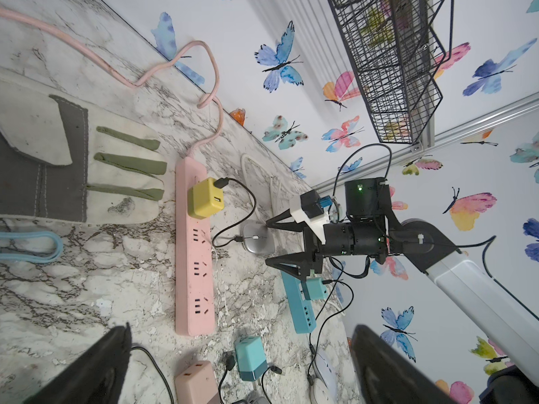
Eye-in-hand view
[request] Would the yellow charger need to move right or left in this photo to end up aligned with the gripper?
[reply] right
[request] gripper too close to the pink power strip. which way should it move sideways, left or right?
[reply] right
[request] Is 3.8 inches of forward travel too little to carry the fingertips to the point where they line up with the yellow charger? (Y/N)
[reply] Y.
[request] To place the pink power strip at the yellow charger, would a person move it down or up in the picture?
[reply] up
